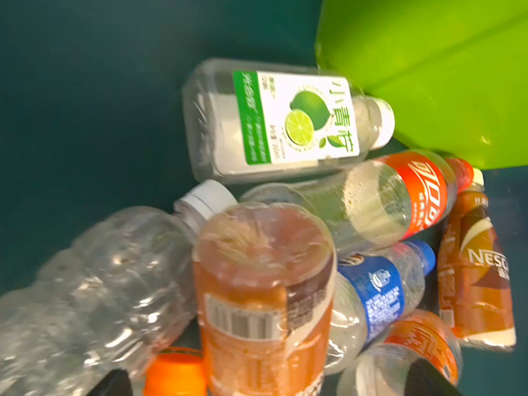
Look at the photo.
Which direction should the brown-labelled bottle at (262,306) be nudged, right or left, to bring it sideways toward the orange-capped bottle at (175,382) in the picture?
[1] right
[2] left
[2]
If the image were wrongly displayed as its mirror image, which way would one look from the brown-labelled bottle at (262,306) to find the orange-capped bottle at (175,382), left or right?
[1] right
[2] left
[1]
